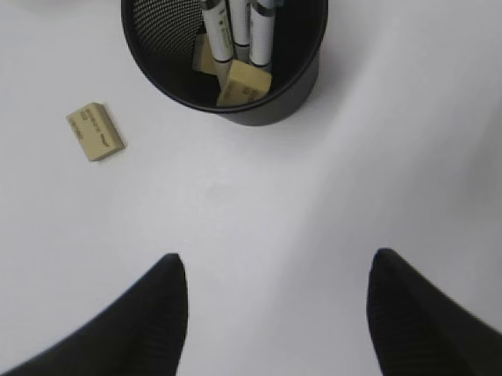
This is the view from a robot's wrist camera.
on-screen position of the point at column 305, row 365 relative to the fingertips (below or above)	Below.
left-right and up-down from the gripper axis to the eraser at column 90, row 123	Left by 0.111 m, then up by 0.004 m.
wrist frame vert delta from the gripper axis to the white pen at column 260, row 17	Up by 0.066 m.
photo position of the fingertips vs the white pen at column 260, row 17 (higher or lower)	Lower.
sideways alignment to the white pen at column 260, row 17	Left by 0.006 m.
